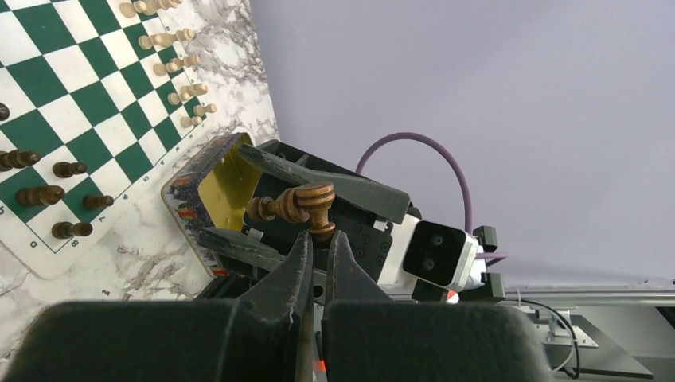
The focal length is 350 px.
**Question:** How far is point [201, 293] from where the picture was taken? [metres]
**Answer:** 0.508 metres

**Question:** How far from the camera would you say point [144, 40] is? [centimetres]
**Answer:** 42.6 centimetres

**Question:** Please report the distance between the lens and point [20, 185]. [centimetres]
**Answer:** 29.2 centimetres

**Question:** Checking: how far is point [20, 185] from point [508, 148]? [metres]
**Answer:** 0.790 metres

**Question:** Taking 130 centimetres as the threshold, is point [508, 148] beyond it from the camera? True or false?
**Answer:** False

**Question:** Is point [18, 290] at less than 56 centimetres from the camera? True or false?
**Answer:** True

